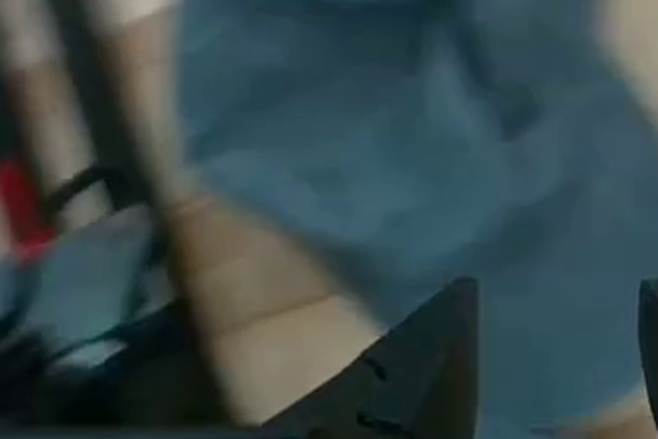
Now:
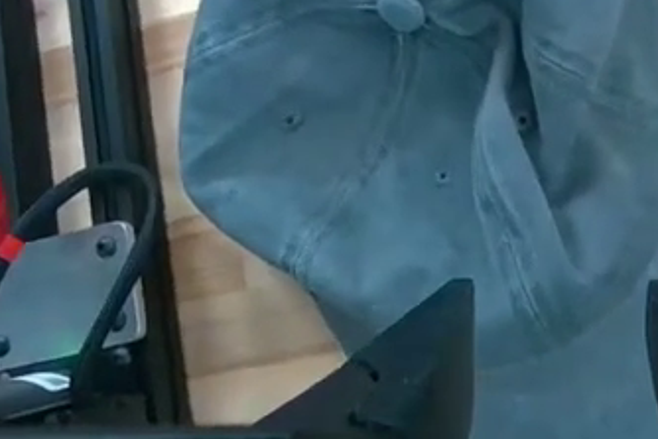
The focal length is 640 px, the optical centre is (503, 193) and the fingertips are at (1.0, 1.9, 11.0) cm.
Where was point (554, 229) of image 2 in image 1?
[511, 160]
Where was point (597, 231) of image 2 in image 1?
[547, 155]
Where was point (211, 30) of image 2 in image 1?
[192, 26]
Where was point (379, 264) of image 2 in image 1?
[368, 212]
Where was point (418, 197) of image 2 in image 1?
[392, 150]
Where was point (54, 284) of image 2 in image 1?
[81, 272]
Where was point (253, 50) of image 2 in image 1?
[223, 42]
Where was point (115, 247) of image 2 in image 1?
[130, 233]
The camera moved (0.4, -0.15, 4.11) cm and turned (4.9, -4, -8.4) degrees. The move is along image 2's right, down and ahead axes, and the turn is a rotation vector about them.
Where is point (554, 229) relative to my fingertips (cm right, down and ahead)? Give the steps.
Same point in image 1: (511, 160)
Lens distortion: small, but there's too little parallax to triangulate reliably
Depth ≈ 22.2 cm
Right of the camera = (x - centre x) · depth / focal length = (554 - 503) · 22.2 / 640 = 1.8 cm
Down from the camera = (y - centre y) · depth / focal length = (229 - 193) · 22.2 / 640 = 1.2 cm
From the fingertips = (right, down, depth) - fingertips = (1.8, 1.2, 22.2) - (1.0, 1.9, 11.0) = (0.8, -0.7, 11.2) cm
Between the fingers? no
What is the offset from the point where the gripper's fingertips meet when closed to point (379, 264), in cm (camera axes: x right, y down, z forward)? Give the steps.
Same point in image 1: (368, 212)
Lens distortion: small
Corrected for the turn = (368, 212) rotated by (-4.9, 4, 8.4) degrees = (408, 250)
Parallax in x = 408 - 379 = 29 px
Pixels from centre = 408 - 503 = -95 px
Depth = (focal length · move right - pixels from centre · move ahead) / parallax = (640 · 0.4 - (-95) · 4.11) / 29 = (256 - (-390.45)) / 29 = 646.45 / 29 = 22.3 cm
Right of the camera = (x - centre x) · depth / focal length = (379 - 503) · 22.3 / 640 = -4.3 cm
Down from the camera = (y - centre y) · depth / focal length = (264 - 193) · 22.3 / 640 = 2.5 cm
From the fingertips = (right, down, depth) - fingertips = (-4.3, 2.5, 22.3) - (1.0, 1.9, 11.0) = (-5.3, 0.6, 11.3) cm
Between the fingers? no
